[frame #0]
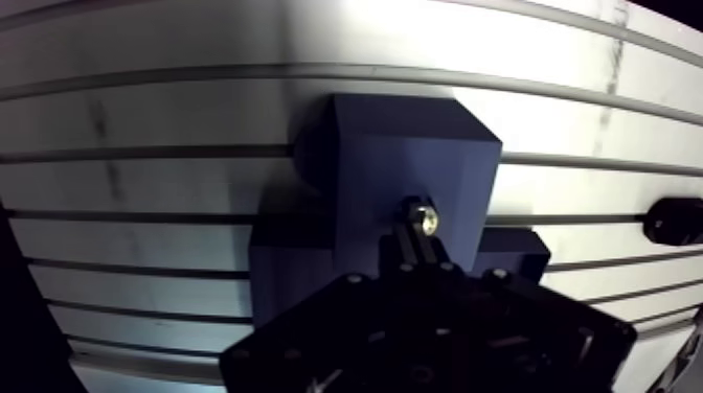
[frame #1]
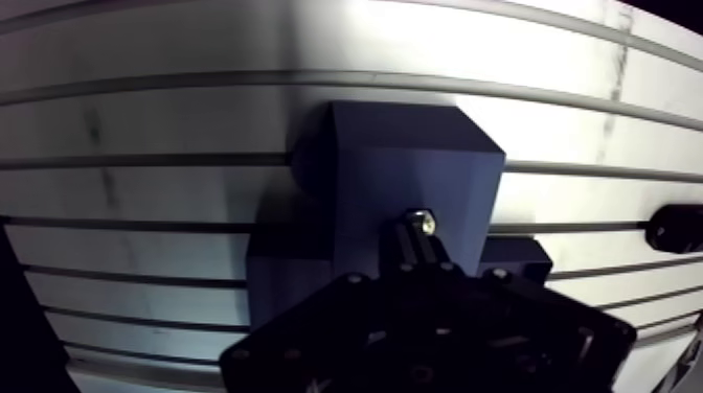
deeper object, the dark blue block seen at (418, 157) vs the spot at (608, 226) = spot at (608, 226)
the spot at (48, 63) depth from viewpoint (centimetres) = 19.3
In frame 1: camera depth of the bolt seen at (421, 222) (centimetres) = 17.5
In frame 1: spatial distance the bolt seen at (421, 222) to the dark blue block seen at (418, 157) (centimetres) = 2.9
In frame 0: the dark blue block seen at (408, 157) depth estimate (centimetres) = 17.2
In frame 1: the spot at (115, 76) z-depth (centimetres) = 20.4
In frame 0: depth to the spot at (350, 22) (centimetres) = 20.5
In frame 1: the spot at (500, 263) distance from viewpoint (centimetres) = 25.5
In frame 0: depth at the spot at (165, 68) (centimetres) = 21.1
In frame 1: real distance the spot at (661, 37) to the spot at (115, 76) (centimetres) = 36.6
